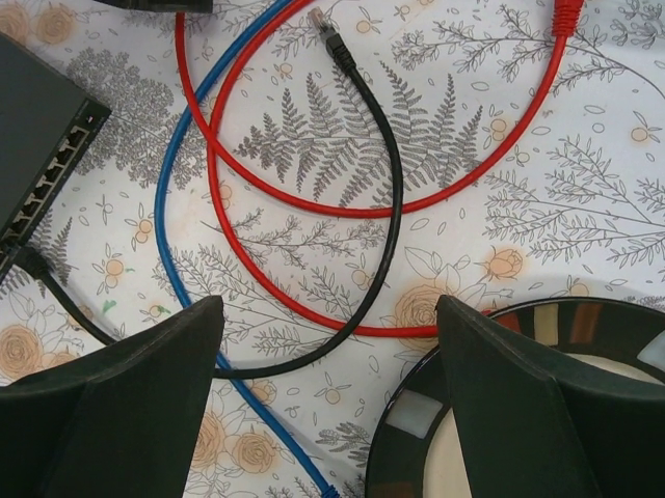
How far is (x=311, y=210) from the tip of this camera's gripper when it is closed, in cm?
11.6

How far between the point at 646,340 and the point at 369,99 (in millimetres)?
205

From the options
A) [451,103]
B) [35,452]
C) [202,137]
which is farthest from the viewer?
[202,137]

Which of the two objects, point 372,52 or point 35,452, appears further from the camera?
point 372,52

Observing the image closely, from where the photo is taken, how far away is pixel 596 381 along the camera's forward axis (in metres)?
0.074

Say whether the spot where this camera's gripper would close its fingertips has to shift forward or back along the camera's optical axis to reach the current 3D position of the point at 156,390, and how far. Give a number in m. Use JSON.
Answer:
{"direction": "back", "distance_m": 0.056}

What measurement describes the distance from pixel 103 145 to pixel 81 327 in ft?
0.423

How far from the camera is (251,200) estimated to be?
268mm

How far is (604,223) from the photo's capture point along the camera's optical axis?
0.773 ft

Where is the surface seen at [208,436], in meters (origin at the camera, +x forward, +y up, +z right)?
(0.269, -0.121, -0.082)

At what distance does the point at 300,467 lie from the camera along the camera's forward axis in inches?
10.19

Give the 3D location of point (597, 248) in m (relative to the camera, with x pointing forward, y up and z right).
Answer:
(0.236, 0.003, 0.155)

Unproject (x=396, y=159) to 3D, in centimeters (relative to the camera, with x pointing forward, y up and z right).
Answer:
(24.8, 5.7, 3.9)

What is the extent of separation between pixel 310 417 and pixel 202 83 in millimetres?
228

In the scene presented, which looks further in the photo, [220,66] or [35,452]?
[220,66]

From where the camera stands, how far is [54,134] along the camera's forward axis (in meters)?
0.263

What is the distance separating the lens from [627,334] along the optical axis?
212 mm

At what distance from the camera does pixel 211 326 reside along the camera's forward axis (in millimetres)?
133

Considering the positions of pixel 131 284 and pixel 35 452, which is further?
pixel 131 284

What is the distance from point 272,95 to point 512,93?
5.91 inches

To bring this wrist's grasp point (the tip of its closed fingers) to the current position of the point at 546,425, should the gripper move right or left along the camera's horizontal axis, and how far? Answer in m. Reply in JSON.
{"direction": "right", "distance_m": 0.039}

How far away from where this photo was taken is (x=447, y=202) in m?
0.249

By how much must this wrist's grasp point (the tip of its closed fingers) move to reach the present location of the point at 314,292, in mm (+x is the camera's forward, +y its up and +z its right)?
(111, -5, -10)

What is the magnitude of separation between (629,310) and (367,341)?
14.1 centimetres

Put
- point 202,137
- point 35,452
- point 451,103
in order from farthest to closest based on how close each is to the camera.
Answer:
point 202,137
point 451,103
point 35,452

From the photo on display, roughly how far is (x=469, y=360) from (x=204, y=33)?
273 mm

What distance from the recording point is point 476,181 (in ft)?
0.811
